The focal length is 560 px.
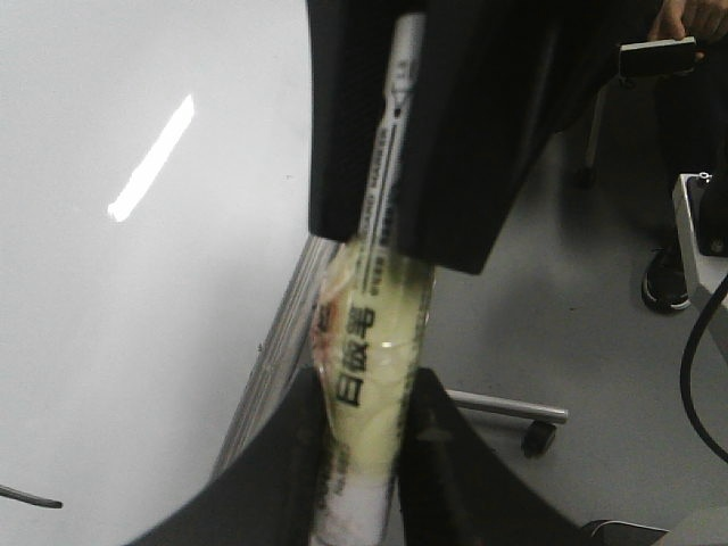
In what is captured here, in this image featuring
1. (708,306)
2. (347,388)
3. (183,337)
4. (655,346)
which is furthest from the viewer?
(655,346)

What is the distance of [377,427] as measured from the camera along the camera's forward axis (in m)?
0.095

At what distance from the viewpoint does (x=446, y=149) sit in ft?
0.318

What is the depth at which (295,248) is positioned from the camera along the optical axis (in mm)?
293

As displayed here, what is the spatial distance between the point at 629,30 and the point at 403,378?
0.236 feet

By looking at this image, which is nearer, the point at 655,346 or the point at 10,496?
the point at 10,496

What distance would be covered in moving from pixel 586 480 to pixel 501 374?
0.239m

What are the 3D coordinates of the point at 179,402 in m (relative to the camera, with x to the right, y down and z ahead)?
(-0.082, 0.067, 0.249)

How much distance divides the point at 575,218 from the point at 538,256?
16.5 cm

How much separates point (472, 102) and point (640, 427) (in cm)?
115.0

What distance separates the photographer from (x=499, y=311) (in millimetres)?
1247

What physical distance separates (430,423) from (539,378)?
3.713 ft

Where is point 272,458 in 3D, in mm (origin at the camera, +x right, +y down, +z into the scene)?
(-13, 29, 78)

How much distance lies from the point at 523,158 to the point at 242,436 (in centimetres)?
18.0

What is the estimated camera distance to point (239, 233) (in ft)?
0.974

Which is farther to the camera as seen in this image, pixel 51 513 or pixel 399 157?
pixel 51 513

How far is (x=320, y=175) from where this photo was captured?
0.103 m

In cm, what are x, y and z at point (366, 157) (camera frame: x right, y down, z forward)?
(0.0, -1.7, 10.0)

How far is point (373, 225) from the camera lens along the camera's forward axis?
0.312 feet

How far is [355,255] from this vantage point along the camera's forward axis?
0.097m

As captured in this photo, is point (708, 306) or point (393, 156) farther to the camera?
point (708, 306)

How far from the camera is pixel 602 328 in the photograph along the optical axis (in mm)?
1204

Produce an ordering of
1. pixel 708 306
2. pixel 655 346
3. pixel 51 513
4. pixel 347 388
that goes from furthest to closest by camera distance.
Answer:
pixel 655 346 > pixel 708 306 > pixel 51 513 > pixel 347 388
